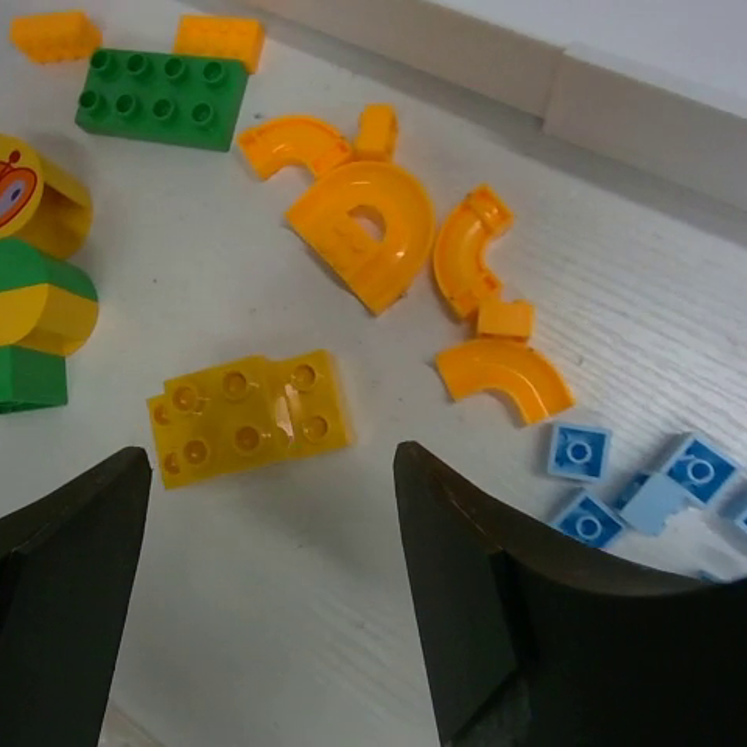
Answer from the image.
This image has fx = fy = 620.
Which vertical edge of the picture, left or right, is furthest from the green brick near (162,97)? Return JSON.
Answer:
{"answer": "right"}
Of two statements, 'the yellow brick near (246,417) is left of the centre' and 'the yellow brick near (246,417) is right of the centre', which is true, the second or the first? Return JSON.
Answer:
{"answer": "the first"}
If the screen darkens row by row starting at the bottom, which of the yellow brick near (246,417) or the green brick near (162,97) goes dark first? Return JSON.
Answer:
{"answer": "the yellow brick"}
